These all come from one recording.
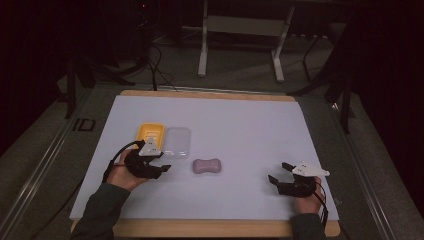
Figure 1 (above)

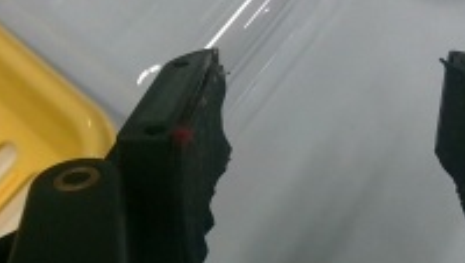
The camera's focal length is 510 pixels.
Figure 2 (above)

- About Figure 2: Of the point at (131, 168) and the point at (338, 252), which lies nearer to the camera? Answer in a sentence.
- The point at (131, 168) is closer to the camera.
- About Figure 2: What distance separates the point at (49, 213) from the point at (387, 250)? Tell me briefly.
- Close to 11.5 cm.
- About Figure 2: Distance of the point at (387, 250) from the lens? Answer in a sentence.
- The camera is 15.5 cm from the point at (387, 250).
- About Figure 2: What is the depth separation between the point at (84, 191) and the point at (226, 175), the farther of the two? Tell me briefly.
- Approximately 10.1 cm.
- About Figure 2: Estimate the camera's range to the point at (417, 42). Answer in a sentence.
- That's 17.3 cm.
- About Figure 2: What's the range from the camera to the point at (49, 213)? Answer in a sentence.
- It's 6.8 cm away.
